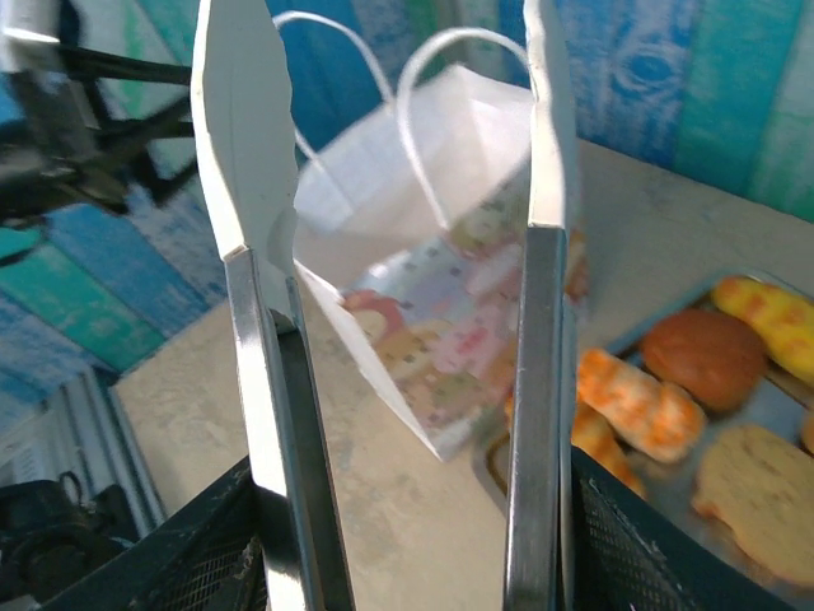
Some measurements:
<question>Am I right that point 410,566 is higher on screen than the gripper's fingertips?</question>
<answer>No</answer>
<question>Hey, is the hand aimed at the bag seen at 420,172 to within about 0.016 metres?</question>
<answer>No</answer>
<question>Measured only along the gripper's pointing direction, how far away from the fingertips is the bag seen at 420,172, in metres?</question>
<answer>Approx. 0.366 metres</answer>
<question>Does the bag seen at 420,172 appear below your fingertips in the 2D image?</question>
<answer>No</answer>
